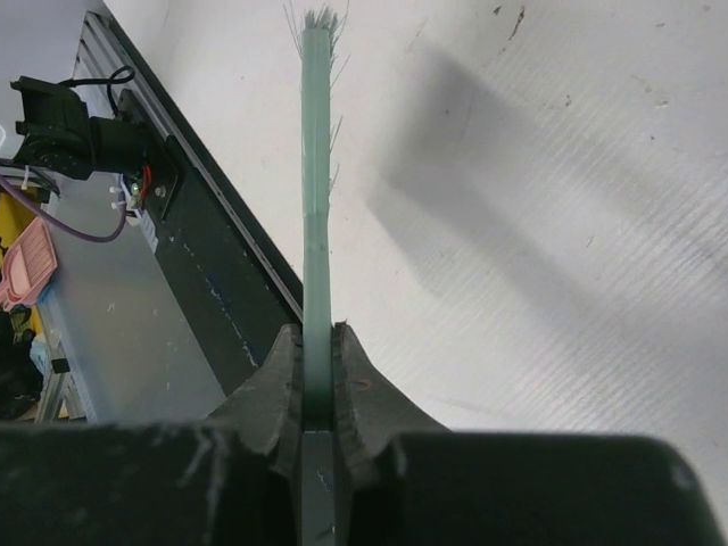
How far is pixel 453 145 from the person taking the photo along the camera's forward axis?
0.309 metres

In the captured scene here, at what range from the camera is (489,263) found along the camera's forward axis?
0.295m

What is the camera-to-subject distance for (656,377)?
0.240m

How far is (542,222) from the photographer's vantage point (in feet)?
0.898

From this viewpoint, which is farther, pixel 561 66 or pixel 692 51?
pixel 561 66

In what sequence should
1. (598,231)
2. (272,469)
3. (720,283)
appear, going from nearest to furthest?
(272,469), (720,283), (598,231)

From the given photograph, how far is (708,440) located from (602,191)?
12.3 cm

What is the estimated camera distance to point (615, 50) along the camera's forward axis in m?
0.248

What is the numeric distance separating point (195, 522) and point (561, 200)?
0.881 ft

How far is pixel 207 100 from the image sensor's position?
19.36 inches

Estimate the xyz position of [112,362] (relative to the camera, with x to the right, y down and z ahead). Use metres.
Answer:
(-0.368, 0.131, 0.686)

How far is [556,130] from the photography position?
26.7 cm

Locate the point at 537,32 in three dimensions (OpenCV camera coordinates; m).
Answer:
(0.093, -0.130, 0.273)

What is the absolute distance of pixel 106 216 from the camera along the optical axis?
683 millimetres

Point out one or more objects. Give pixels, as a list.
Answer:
- brush (316, 171)

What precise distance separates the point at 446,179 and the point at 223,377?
1.001 ft

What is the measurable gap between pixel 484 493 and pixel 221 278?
47.7 centimetres

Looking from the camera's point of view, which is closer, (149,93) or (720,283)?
(720,283)
